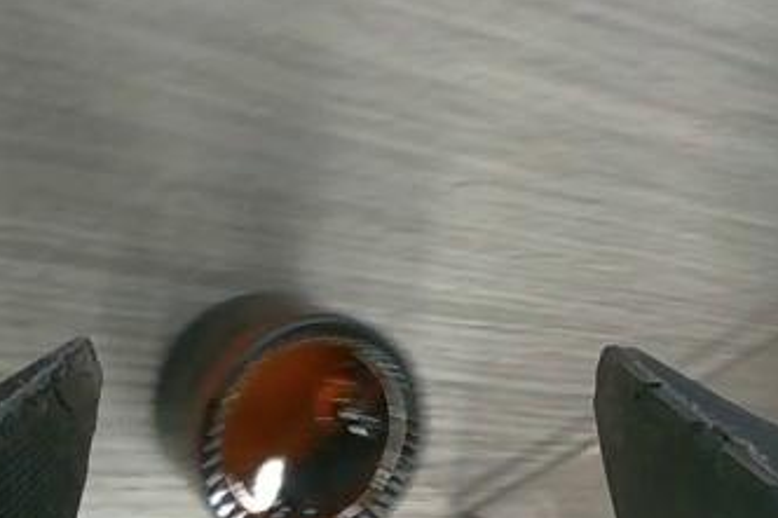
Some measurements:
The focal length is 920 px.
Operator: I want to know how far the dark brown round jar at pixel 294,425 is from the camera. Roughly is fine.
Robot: Somewhere near 7 in.
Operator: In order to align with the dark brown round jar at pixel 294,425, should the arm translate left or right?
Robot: left
